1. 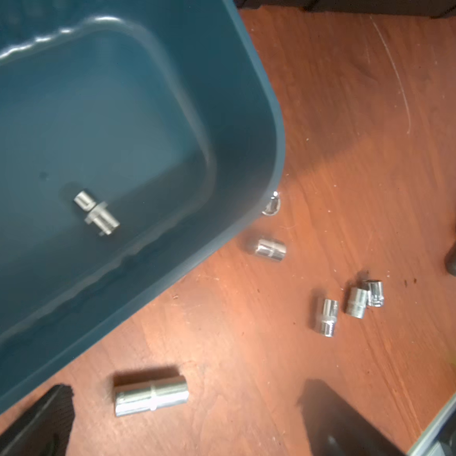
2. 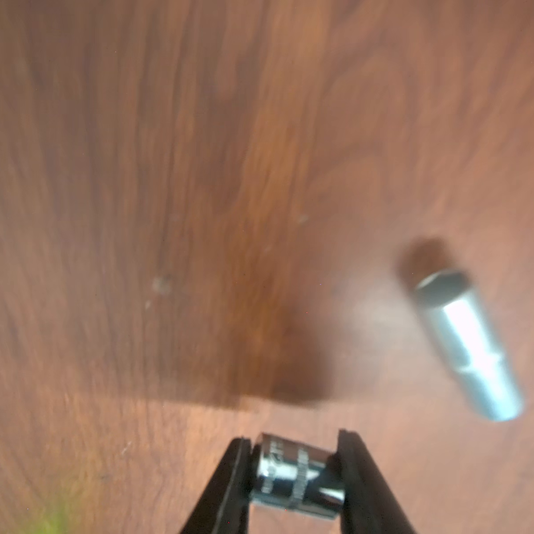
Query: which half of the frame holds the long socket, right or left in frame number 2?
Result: right
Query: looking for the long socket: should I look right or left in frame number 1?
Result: left
